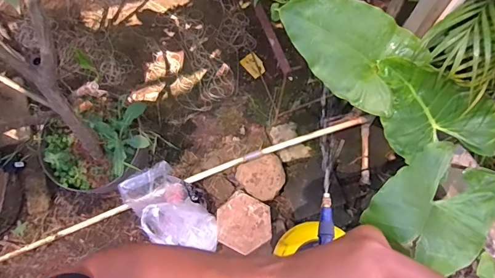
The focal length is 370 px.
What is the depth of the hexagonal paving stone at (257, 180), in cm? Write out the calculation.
Opposite edges: (236, 180), (282, 163)
Real size ~ 18.6 cm
Size in pixels = sqrt((282 - 236)**2 + (180 - 163)**2) = 49 px
Distance from the camera = focal length * real size / size in pixels = 370 * 18.6 / 49 = 140.4 cm
